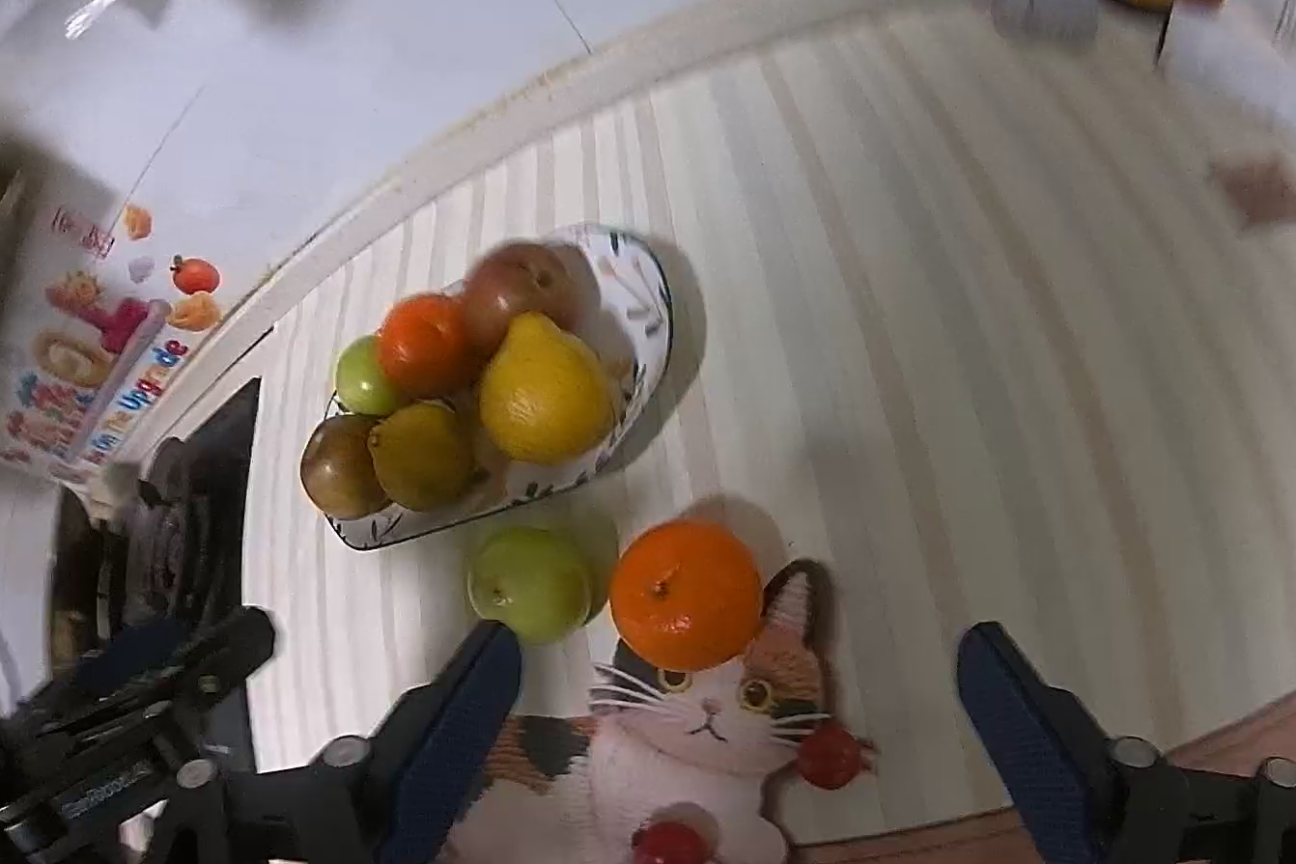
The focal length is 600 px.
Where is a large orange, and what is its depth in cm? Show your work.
Pixel: (684, 594)
Opposite edges: (614, 619), (757, 572)
Apparent span = √((757 − 614)² + (619 − 572)²) = 151 px
Physical span ≈ 6.0 cm
Distance from the camera = focal length × physical span / apparent span = 600 × 6.0 / 151 = 23.8 cm
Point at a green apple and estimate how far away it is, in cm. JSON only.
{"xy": [528, 581], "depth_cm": 23.5}
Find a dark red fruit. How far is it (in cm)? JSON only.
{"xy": [668, 851], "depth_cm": 21.8}
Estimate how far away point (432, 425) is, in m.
0.28
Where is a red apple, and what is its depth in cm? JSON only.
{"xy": [523, 276], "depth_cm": 27.0}
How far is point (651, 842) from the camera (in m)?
0.22
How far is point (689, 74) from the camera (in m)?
0.37
